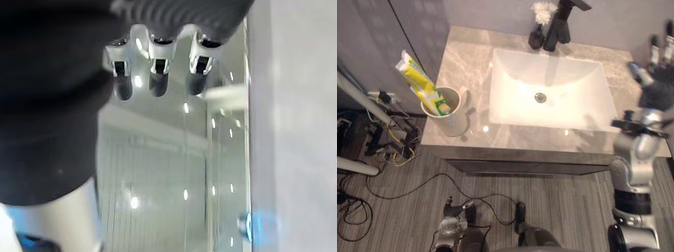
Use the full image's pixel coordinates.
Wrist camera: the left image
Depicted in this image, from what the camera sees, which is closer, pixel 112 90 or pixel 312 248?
pixel 112 90

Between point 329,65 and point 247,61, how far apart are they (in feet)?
0.48

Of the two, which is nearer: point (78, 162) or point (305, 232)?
point (78, 162)

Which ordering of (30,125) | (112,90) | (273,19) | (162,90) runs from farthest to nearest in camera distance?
(273,19)
(162,90)
(112,90)
(30,125)

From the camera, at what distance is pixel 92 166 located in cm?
6.8

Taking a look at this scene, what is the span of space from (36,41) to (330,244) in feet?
1.67

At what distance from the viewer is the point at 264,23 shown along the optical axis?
0.53 meters

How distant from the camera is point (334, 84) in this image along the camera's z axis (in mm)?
438

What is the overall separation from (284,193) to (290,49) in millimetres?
281

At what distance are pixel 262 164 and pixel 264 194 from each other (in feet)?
0.19

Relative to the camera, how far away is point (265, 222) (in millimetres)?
465

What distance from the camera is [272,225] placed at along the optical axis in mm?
458

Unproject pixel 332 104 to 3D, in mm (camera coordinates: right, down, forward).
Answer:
(286, -38, 435)

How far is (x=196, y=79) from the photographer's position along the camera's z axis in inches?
6.35

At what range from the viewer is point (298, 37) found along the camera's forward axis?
0.48m

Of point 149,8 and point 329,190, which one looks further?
point 329,190

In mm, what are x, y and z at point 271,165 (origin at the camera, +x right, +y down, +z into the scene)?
(199, 78, 477)

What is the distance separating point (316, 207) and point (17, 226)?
18.98 inches

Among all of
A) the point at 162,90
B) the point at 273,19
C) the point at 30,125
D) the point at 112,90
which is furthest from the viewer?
the point at 273,19

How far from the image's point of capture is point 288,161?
46.0 centimetres

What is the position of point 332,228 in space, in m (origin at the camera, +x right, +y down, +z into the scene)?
(0.268, 0.170, 0.408)

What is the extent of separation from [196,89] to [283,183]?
0.37 metres

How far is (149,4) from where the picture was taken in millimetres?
69
